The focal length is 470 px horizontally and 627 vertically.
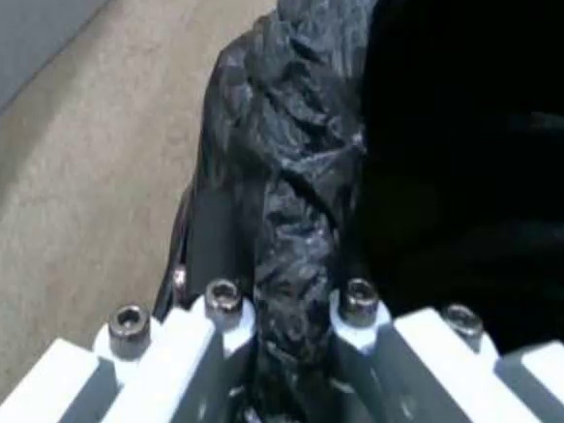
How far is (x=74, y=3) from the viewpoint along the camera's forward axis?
23.82 inches

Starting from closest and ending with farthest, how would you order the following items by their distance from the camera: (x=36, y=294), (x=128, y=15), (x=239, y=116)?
(x=239, y=116)
(x=36, y=294)
(x=128, y=15)

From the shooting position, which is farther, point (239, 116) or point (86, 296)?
point (86, 296)

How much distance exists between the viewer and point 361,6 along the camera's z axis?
0.124 meters

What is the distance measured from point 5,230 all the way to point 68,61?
20.8 cm

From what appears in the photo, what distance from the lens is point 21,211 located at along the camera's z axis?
1.679ft

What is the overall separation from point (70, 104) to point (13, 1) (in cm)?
11.5

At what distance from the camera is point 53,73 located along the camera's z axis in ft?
1.974

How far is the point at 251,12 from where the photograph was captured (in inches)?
27.23

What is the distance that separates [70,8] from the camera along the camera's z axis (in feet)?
1.967

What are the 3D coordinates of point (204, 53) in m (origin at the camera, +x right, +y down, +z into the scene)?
(-0.108, -0.166, 0.647)

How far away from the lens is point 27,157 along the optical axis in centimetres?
54.2

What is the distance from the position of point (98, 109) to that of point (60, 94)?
0.057 m

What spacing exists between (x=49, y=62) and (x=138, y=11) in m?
0.143

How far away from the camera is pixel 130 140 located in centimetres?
57.1

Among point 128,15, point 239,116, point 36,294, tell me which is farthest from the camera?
point 128,15

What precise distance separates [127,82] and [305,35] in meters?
0.542

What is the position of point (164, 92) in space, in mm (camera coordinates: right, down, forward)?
(-156, -119, 611)

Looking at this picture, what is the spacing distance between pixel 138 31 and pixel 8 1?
185 millimetres

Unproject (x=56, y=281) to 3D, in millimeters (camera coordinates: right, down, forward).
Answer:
(-242, 57, 483)

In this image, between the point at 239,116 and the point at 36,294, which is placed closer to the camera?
the point at 239,116

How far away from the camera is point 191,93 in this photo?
0.615 meters

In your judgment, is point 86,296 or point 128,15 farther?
point 128,15
